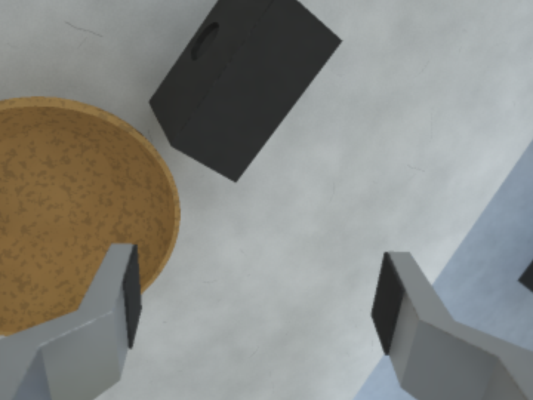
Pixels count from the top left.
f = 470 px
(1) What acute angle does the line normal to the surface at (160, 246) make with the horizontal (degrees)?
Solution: 15
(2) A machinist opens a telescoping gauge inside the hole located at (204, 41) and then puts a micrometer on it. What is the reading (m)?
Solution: 0.020
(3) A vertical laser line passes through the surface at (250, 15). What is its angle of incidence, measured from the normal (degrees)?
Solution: 89
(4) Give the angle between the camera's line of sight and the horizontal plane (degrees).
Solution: 52
